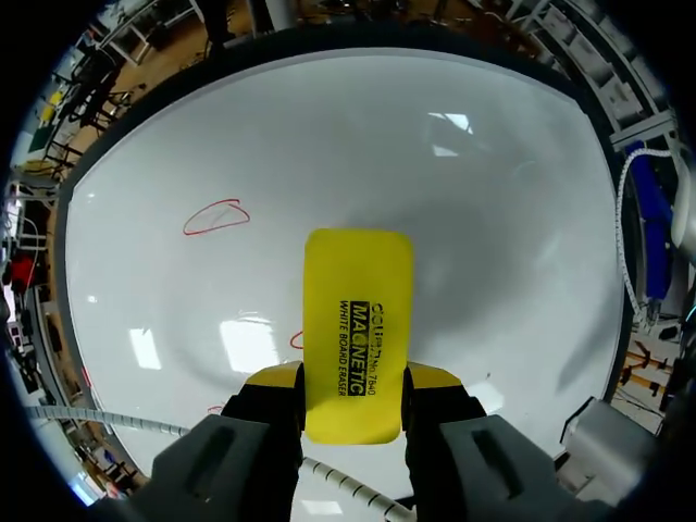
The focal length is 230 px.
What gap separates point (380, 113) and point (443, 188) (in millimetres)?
76

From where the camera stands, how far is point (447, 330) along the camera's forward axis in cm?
15.0

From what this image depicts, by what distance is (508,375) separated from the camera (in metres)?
0.151

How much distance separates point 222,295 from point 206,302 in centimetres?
1.8

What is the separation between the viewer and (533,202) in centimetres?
15.0

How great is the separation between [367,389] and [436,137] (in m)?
0.173

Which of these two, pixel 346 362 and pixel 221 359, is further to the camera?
pixel 221 359

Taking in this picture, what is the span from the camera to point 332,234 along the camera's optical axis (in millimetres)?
94

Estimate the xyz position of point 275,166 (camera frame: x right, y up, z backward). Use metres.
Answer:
(-0.056, 0.071, -0.147)

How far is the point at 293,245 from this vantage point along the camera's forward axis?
14.8cm

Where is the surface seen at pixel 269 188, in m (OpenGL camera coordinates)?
(-0.060, 0.055, -0.147)

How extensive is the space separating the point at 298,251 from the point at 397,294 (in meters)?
0.080

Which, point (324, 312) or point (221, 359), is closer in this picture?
point (324, 312)

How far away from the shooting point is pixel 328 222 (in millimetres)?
148

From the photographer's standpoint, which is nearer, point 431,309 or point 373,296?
point 373,296

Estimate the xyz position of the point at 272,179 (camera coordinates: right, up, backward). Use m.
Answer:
(-0.058, 0.061, -0.147)

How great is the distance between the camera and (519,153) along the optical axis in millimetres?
149

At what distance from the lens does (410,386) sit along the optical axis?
81 mm

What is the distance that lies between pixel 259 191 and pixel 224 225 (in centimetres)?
3.6

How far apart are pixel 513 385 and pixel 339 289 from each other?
19.3cm

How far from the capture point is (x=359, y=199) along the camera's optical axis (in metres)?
0.148
